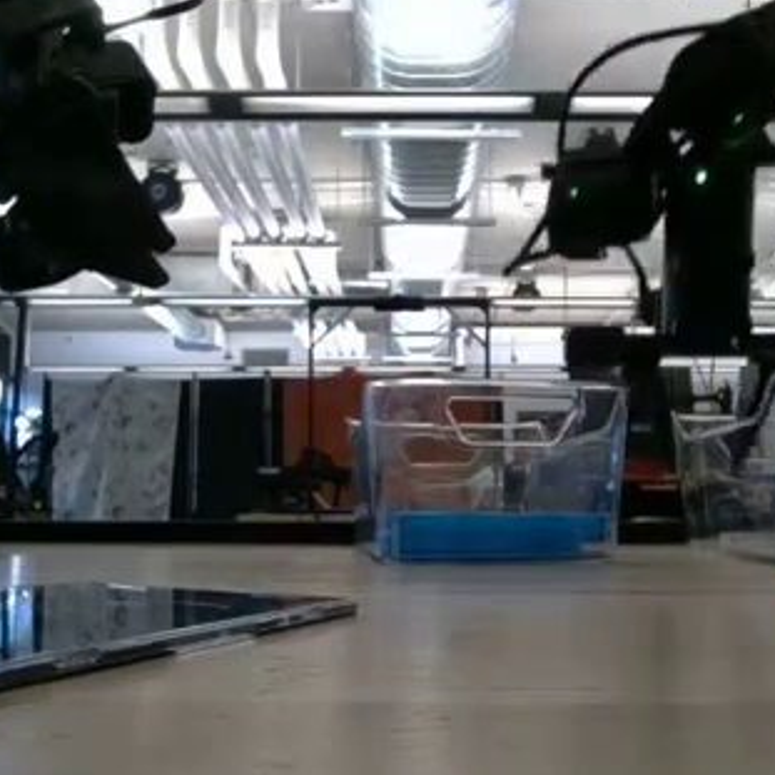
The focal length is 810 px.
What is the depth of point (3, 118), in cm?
39.6
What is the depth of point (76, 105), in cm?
38.5
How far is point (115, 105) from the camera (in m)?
0.404
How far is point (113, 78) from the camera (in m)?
0.435
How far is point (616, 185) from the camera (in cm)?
54.1
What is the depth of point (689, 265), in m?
0.518
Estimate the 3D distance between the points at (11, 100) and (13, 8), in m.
0.068
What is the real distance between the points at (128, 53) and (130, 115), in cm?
3.3
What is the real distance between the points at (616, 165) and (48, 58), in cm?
35.4
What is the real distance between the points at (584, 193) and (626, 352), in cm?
11.3
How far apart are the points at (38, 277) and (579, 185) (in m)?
0.352
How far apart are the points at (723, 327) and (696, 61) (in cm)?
16.7
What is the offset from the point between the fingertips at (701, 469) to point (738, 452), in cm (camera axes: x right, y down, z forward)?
2.0, -1.3, -1.4
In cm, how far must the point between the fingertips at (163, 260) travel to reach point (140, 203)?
3.0
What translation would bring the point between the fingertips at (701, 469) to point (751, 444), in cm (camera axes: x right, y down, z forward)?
2.6, -1.8, -1.9
